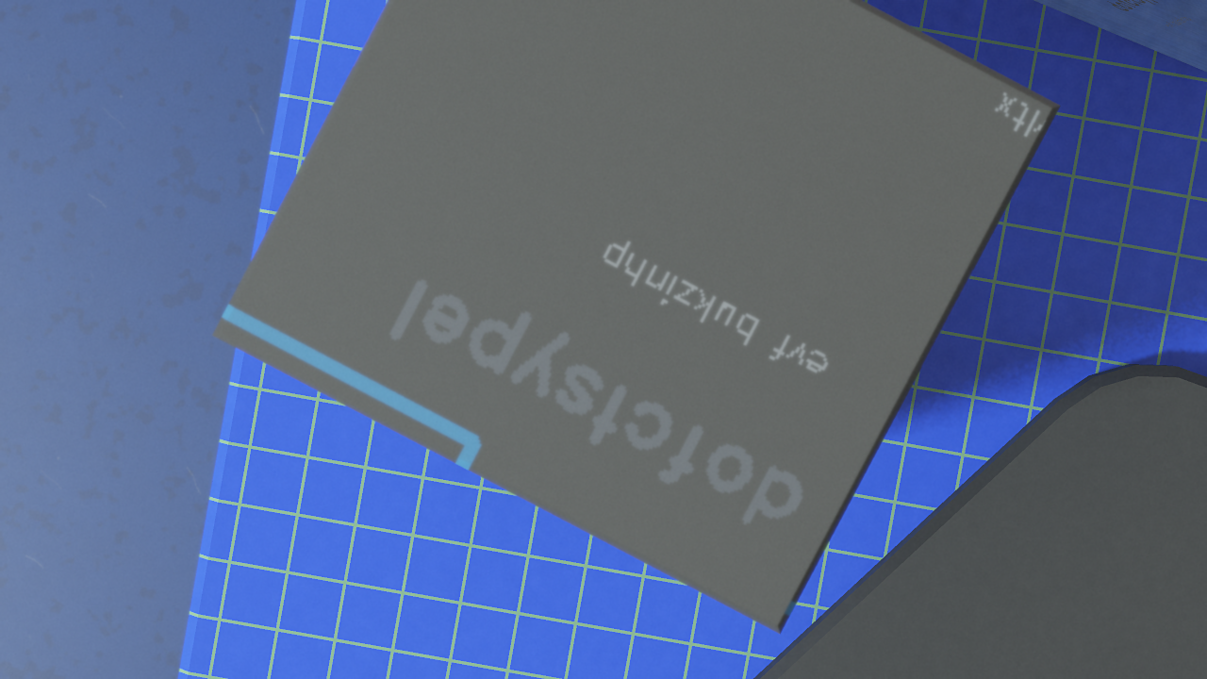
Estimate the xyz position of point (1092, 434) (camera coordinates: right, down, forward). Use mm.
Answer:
(91, 18, 517)

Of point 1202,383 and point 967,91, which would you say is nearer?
point 967,91

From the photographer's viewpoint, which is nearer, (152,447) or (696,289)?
(696,289)

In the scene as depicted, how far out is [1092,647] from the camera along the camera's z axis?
20.41 inches

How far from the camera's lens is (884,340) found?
30.6 centimetres

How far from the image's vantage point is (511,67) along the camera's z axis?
1.000ft

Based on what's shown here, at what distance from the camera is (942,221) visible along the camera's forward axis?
1.002 ft

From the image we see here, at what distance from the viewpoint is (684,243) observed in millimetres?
305

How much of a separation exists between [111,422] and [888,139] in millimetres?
1185

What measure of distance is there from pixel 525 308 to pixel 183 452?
1.168 m

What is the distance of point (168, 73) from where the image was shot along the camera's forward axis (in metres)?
1.448

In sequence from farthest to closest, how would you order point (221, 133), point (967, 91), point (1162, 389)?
point (221, 133)
point (1162, 389)
point (967, 91)

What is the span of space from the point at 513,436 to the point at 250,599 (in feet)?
0.762

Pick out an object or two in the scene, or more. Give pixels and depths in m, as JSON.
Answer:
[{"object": "box", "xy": [643, 258], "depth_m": 0.306}]

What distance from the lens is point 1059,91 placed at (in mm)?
526

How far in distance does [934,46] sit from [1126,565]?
9.20 inches

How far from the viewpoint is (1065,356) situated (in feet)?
1.729

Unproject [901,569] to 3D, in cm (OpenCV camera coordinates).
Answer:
(5.6, 4.3, 51.8)
